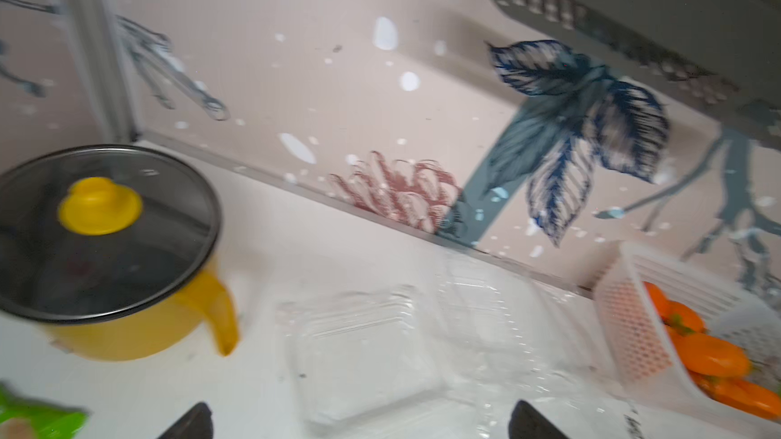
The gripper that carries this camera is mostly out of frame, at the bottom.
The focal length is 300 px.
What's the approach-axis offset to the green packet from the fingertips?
8.8cm
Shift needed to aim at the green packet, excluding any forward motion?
left: 27.9cm and down: 14.7cm
